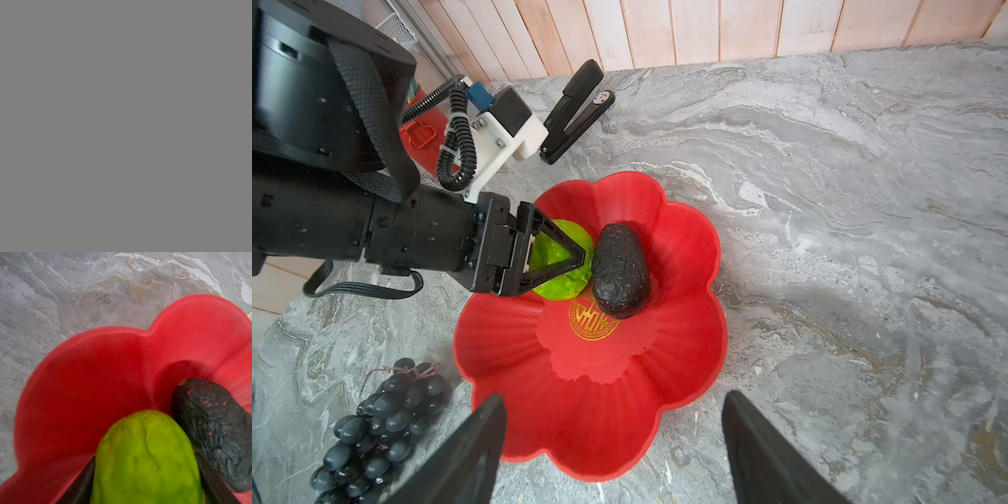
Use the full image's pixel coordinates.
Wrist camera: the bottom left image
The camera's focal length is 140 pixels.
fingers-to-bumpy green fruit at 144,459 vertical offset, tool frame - Up 2.9 centimeters
